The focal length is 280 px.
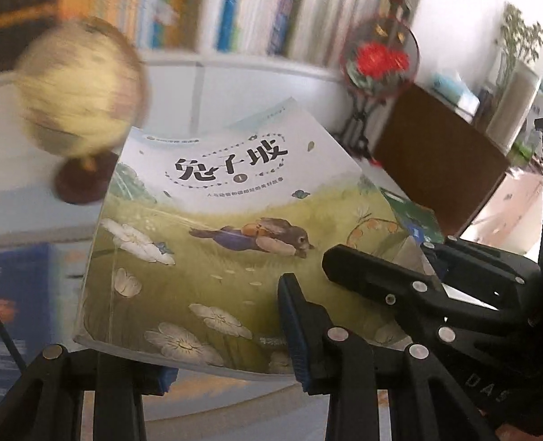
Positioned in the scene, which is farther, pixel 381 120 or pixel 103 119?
pixel 381 120

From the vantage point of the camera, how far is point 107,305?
0.236ft

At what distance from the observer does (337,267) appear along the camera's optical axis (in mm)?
131

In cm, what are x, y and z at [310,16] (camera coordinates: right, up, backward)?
(9.8, 42.3, -46.3)

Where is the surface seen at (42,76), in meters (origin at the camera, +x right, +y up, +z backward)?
(-0.243, 0.158, -0.191)

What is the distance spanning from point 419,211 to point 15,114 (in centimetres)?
86.6

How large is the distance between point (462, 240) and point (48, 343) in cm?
36.2

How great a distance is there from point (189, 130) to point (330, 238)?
459mm

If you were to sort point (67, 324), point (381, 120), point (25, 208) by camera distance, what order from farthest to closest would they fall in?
point (381, 120), point (25, 208), point (67, 324)

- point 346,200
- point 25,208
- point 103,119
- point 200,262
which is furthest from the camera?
point 25,208

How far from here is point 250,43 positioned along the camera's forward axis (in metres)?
0.473

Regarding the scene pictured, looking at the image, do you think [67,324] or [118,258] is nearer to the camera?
[118,258]

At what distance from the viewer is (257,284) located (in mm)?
128

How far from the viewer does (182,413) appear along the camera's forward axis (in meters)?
0.219

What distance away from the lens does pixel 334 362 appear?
2.96 inches

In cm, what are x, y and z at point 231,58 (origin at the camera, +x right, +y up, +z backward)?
(-6.6, 29.8, -44.3)

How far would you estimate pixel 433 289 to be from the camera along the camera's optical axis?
0.102 metres

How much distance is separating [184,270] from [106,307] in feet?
0.140

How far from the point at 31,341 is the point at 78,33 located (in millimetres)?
349

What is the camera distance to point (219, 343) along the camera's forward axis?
0.089 m

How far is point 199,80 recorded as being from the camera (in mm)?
452

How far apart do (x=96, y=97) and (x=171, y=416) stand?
352 mm

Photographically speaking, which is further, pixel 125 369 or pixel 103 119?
pixel 103 119
